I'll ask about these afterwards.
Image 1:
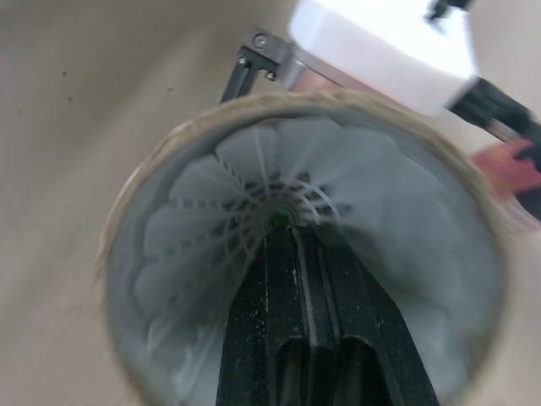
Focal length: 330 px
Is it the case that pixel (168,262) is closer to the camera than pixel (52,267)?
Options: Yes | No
Yes
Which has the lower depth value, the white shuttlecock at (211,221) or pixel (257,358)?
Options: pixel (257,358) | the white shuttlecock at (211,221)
pixel (257,358)
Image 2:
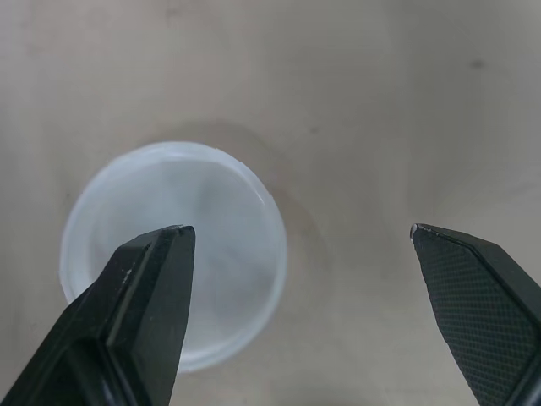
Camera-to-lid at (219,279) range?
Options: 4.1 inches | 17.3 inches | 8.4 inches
4.1 inches
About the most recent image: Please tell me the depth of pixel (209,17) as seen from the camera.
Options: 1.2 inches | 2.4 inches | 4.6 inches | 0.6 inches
4.6 inches
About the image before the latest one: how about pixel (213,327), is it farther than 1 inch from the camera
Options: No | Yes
Yes
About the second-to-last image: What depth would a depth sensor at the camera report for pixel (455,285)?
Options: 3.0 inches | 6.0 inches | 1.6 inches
3.0 inches
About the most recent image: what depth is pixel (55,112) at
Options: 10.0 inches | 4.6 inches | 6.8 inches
4.6 inches
